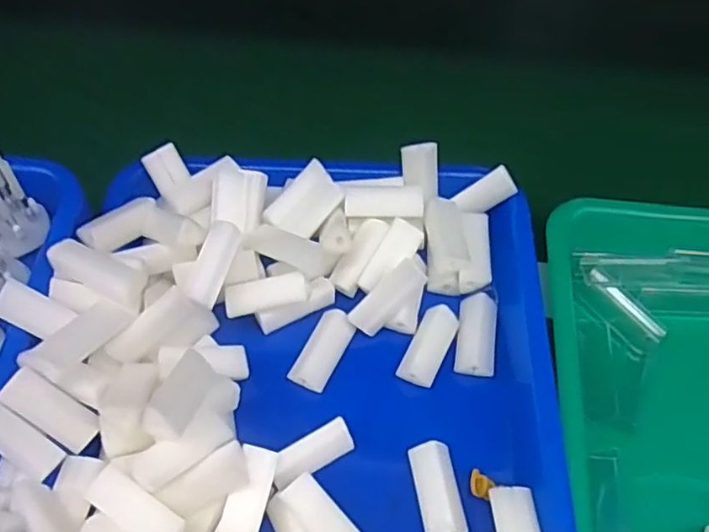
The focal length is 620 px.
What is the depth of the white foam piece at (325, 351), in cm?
34.2
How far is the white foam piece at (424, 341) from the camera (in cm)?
34.3
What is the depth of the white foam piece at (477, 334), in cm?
34.8
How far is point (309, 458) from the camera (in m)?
0.307
